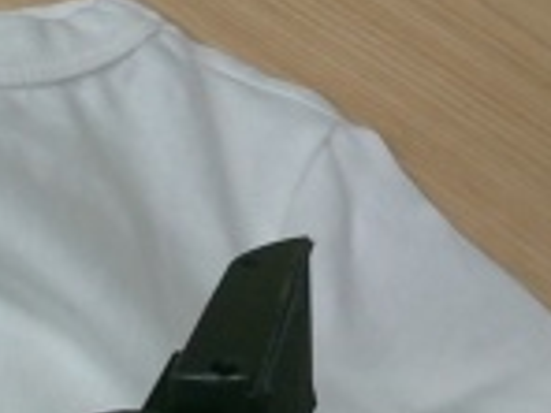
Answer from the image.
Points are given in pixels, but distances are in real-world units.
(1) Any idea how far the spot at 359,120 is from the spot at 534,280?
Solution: Roughly 6.5 centimeters.
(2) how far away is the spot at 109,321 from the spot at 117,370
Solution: Roughly 1.1 centimeters.
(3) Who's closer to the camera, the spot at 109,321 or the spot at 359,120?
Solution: The spot at 109,321.
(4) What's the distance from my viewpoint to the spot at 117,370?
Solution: Roughly 18.5 centimeters.
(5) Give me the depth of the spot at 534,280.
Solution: Roughly 19.7 centimeters.
